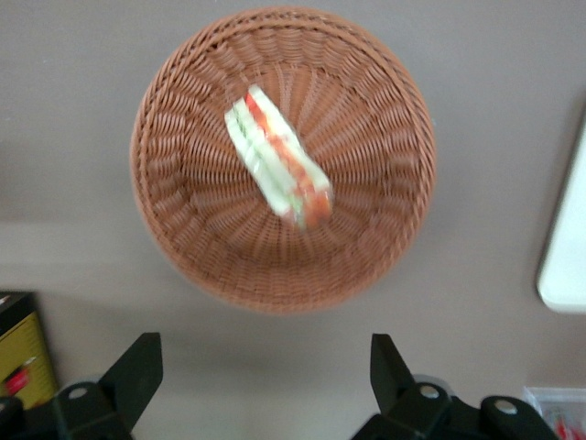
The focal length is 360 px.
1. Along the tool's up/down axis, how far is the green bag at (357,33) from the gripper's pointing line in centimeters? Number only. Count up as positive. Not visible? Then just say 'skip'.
skip
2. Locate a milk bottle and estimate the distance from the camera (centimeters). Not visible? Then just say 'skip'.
skip
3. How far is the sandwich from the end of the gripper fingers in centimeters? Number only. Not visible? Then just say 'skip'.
16.4
